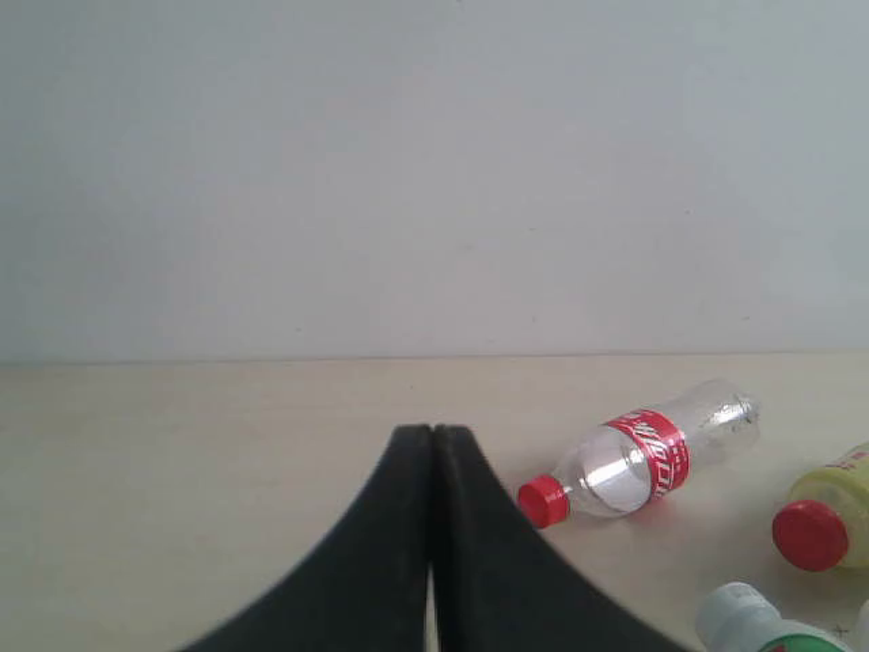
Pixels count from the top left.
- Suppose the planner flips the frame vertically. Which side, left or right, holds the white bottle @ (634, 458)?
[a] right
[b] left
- [a]
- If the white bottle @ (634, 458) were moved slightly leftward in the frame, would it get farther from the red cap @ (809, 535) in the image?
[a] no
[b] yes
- [b]
